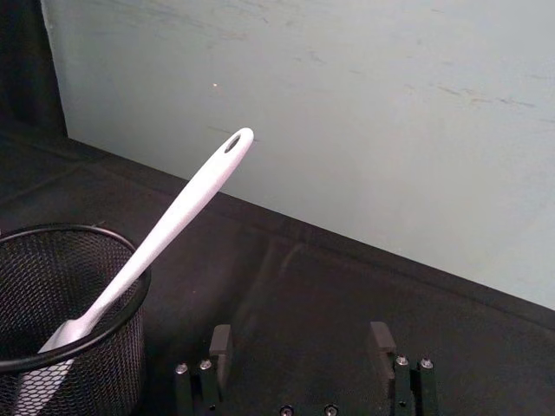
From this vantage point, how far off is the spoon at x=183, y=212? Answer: ~16 centimeters
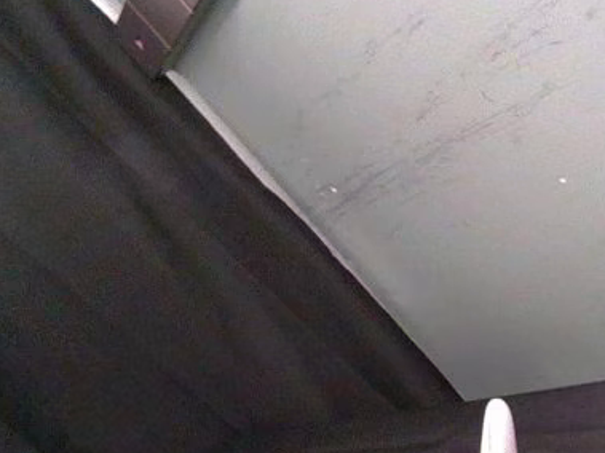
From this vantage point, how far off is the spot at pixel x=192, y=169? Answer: ~98 centimeters
